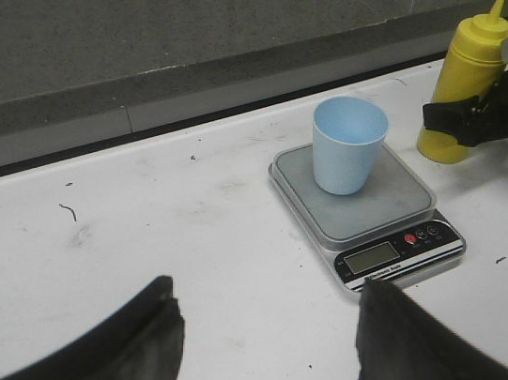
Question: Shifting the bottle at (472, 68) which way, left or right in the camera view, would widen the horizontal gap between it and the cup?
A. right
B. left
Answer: A

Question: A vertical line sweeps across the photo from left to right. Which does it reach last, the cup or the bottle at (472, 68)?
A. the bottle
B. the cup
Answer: A

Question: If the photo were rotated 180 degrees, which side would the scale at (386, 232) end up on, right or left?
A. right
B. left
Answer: B

